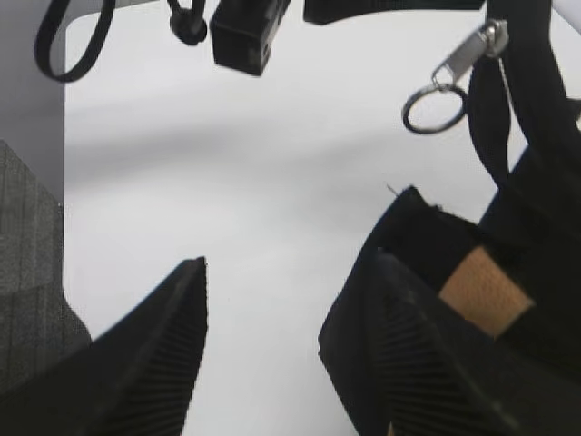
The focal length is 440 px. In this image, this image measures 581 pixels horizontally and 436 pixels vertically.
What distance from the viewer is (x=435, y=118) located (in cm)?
43.7

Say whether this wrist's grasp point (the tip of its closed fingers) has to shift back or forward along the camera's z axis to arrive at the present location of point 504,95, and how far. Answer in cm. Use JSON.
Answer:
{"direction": "forward", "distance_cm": 7.1}

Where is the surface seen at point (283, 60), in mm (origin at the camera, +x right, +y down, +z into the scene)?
(-10, -162, 511)

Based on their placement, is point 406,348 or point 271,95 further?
point 271,95

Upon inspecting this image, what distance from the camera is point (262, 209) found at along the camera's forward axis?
396 mm

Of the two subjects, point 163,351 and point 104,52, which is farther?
point 104,52

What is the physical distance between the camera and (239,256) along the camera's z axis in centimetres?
37.2

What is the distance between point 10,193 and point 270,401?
1.271m

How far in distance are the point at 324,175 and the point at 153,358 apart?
34.1 cm

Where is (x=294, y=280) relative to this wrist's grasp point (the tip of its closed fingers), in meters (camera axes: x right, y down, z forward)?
(0.003, 0.038, 0.237)

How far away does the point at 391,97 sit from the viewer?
459 millimetres

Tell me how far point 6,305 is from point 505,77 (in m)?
1.233

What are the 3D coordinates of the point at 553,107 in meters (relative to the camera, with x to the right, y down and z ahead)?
(0.099, -0.036, 0.171)

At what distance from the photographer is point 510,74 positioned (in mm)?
175

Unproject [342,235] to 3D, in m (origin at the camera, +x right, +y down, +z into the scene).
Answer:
(0.042, 0.029, 0.374)

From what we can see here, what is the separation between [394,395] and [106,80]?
20.39 inches

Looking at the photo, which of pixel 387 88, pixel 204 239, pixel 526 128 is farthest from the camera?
pixel 387 88

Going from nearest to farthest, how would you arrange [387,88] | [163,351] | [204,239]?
[163,351] → [204,239] → [387,88]

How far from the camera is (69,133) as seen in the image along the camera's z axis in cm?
47.5

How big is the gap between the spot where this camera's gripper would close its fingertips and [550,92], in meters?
0.129

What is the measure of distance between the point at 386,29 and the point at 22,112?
0.594 metres

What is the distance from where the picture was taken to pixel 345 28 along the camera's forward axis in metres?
0.534

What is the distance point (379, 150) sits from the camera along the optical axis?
42.1cm

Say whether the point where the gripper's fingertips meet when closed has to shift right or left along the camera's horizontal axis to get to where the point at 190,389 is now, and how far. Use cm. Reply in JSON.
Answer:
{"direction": "left", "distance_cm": 2.3}

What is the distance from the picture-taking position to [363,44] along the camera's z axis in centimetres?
51.3

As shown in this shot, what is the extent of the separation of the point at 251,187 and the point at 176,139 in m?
0.104

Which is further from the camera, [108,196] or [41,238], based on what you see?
[41,238]
